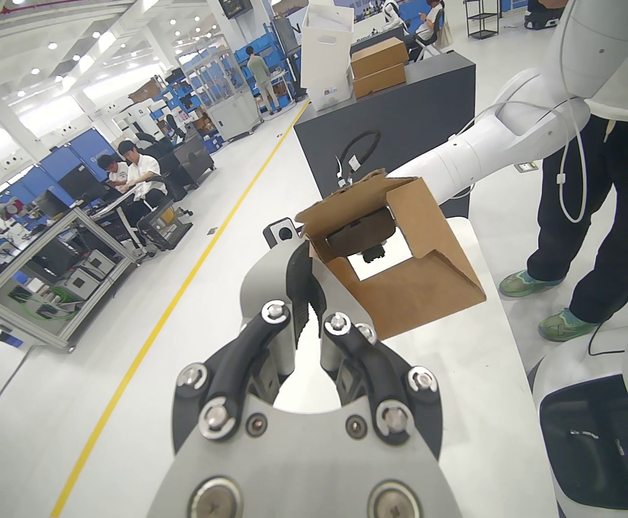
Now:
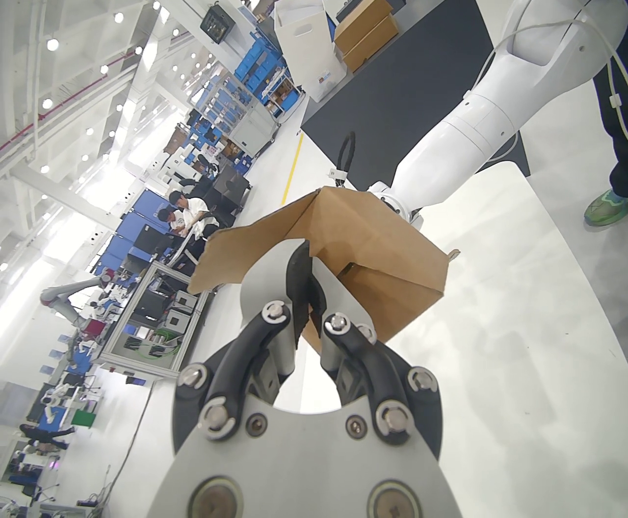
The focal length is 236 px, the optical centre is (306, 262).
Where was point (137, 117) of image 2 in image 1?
[111, 52]
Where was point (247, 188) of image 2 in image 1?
[210, 168]
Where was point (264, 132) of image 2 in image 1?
[245, 121]
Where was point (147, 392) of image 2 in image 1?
[21, 356]
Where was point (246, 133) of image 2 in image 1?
[226, 114]
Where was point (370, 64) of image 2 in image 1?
[374, 97]
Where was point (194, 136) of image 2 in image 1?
[168, 95]
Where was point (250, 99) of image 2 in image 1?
[242, 84]
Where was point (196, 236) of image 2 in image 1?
[136, 197]
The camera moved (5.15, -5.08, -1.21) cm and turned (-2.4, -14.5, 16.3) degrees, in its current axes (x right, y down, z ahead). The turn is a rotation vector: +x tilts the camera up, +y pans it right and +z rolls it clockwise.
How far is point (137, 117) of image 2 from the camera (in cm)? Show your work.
In image 1: (111, 52)
Lens distortion: too large to triangulate
Depth: about 632.2 cm
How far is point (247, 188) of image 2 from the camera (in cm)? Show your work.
In image 1: (210, 168)
Lens distortion: small
Corrected for the turn = (210, 168) rotated by (2.4, 14.5, -16.3) degrees = (251, 185)
Shift in x = 251 - 247 = 4 px, too small to triangulate
Depth: about 493.9 cm
